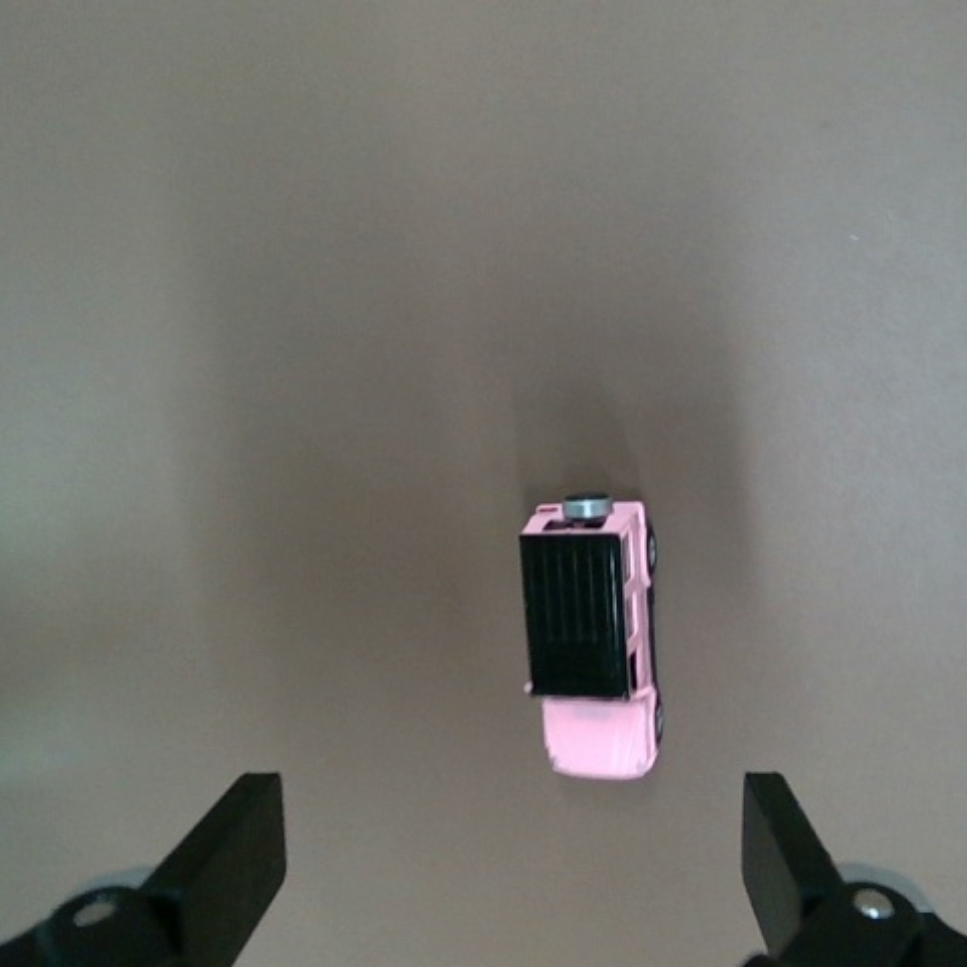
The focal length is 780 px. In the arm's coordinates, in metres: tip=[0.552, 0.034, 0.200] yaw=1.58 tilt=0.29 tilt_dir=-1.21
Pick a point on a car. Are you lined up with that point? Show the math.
Car: at (587, 544)
Where the gripper would land: (656, 554)
Gap right in the picture ≈ -0.021 m
Gap up in the picture ≈ 0.013 m
Picture right, in the arm's axes = (cos(yaw), sin(yaw)) = (cos(1.58), sin(1.58)) = (-0.009, 1.000)
Picture up, in the arm's axes = (-sin(yaw), cos(yaw)) = (-1.000, -0.009)
Move = gap right · picture right + gap up · picture up = -0.021 · (-0.009, 1.000) + 0.013 · (-1.000, -0.009) = (-0.013, -0.021) m
Goal = tip + move = (0.552, 0.034) + (-0.013, -0.021) = (0.539, 0.013) m
Length of the move = √((-0.013)² + (-0.021)²) = 0.025 m
Lined up (within 0.02 m)? 0.025 ≥ 0.02, so no
